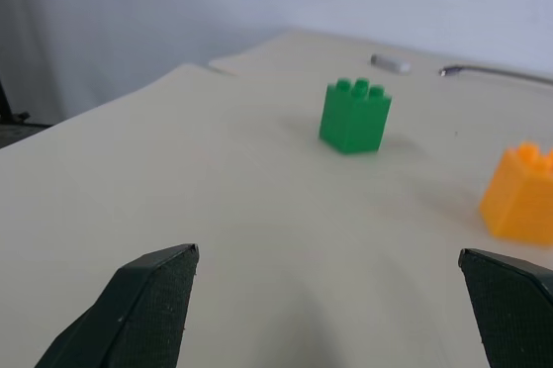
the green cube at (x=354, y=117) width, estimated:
5 centimeters
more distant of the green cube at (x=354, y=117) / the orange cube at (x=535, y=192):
the green cube
